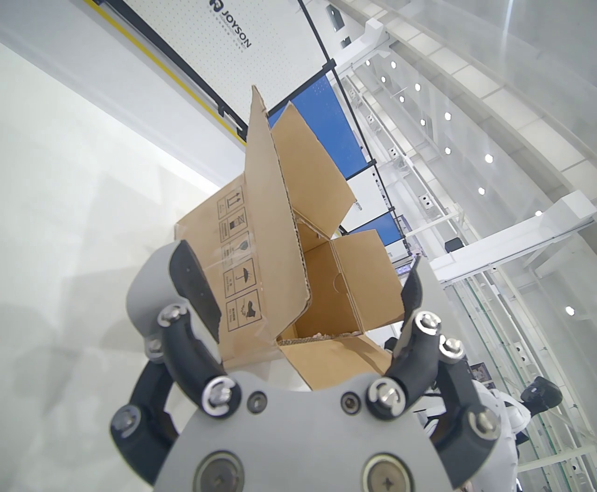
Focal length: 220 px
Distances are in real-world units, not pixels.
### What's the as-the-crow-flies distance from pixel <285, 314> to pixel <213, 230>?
It's about 18.3 cm.

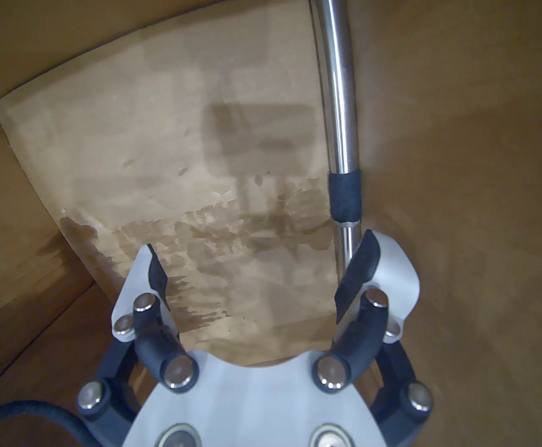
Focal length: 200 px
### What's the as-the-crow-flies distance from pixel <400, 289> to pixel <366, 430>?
It's about 4.8 cm.

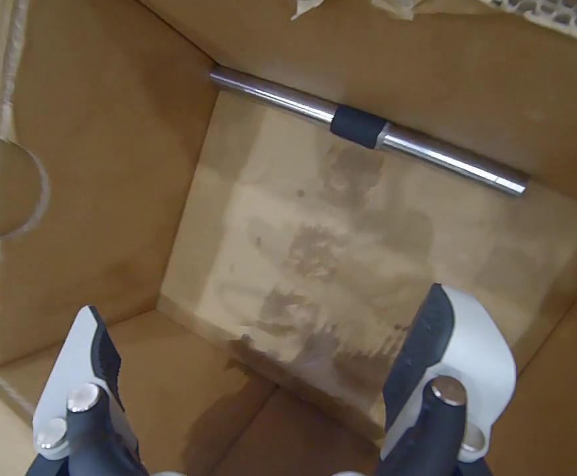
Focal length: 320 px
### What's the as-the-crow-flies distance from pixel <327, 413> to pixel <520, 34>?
It's about 26.5 cm.

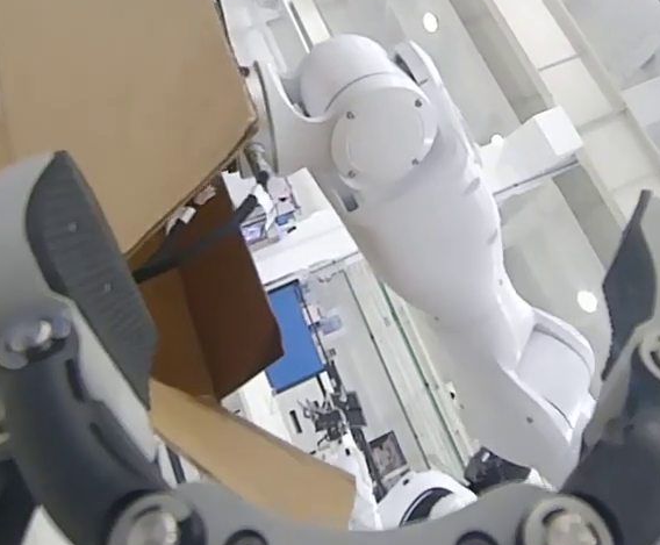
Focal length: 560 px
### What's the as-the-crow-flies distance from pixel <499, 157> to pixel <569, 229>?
It's about 145.0 cm.

